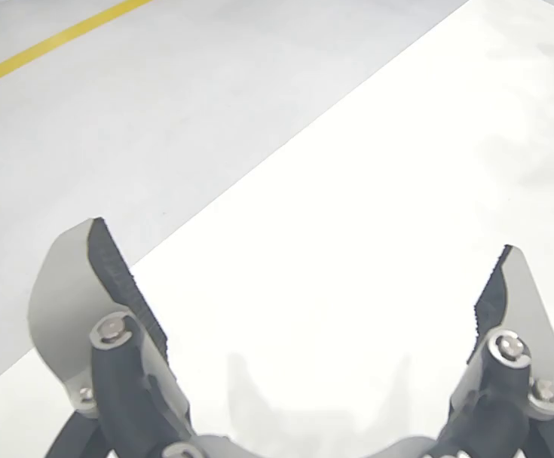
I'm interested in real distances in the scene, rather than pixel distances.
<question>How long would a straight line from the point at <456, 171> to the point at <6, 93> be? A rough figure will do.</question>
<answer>5 ft</answer>
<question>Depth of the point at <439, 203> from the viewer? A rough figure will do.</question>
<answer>1 ft</answer>
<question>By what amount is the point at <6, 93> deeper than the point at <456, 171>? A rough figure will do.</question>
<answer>3 ft</answer>
